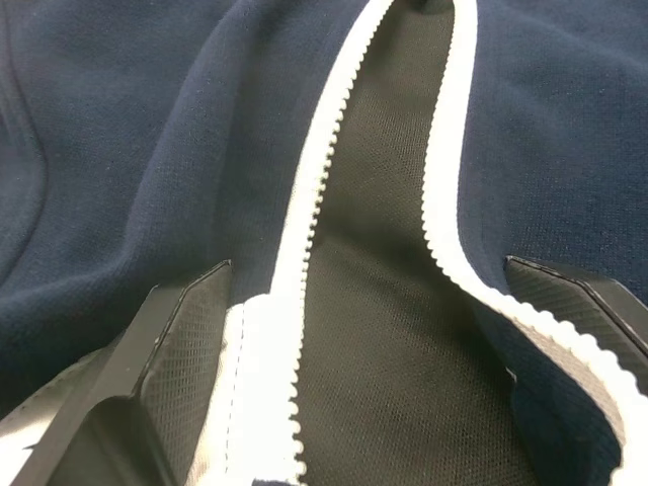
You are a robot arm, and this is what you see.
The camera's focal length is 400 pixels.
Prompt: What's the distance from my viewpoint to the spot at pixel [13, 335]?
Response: About 7.4cm

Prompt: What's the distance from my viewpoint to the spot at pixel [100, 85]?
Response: About 11.8cm

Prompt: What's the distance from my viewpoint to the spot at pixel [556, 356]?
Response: About 6.7cm

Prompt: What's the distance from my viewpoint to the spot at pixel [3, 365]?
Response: About 7.4cm

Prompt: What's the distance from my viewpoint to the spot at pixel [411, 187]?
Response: About 11.0cm

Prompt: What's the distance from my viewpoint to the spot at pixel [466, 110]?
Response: About 11.5cm

